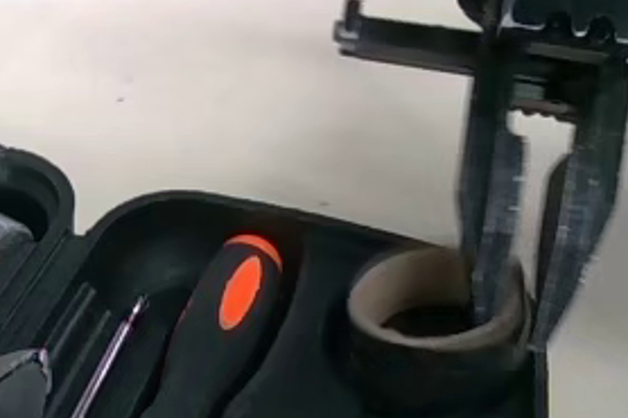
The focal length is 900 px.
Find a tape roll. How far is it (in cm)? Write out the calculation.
Location: (410, 369)
Opposite edges: (351, 329), (527, 329)
Span in the image = 527 - 351 = 176 px
Actual span ≈ 4.8 cm
Distance = focal length × actual span / span in the image = 900 × 4.8 / 176 = 24.5 cm
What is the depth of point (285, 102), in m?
0.364
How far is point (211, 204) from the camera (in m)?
0.280
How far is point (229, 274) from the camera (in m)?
0.265
